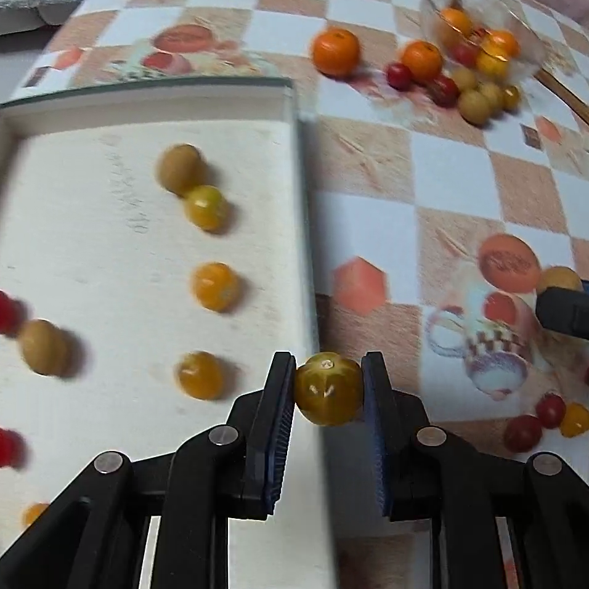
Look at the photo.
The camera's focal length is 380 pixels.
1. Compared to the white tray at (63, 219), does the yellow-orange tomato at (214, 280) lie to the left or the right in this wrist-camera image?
right
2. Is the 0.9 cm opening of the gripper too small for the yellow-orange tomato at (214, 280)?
Yes
